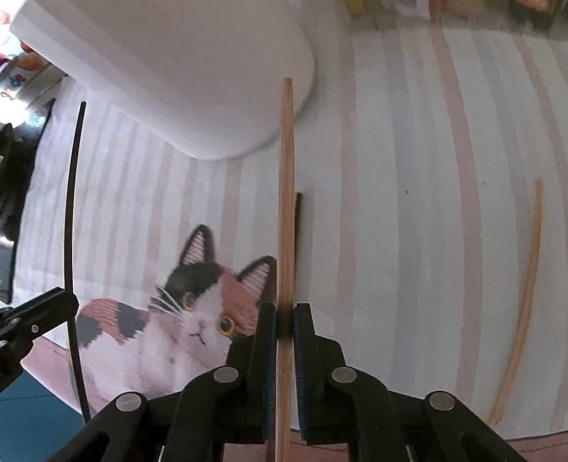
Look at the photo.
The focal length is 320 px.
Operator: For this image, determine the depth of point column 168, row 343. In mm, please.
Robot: 252
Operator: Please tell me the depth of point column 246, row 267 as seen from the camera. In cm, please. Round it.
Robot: 24
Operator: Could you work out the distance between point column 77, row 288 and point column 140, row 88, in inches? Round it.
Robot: 11
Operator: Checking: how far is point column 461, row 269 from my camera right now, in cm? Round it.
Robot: 18
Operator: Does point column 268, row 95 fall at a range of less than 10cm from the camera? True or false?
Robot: False
